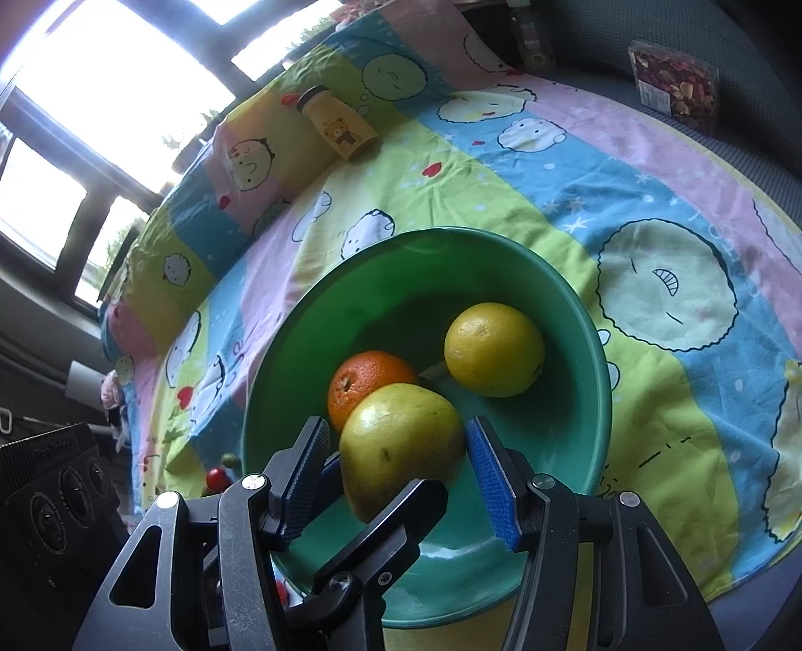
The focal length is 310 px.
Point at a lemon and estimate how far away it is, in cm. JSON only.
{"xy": [494, 351], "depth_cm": 14.9}
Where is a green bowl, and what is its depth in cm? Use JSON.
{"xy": [396, 297], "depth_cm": 21.9}
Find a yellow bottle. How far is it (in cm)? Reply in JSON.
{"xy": [338, 123], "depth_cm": 36.9}
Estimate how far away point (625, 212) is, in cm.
18.3
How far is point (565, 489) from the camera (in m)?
0.07
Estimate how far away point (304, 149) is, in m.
0.43
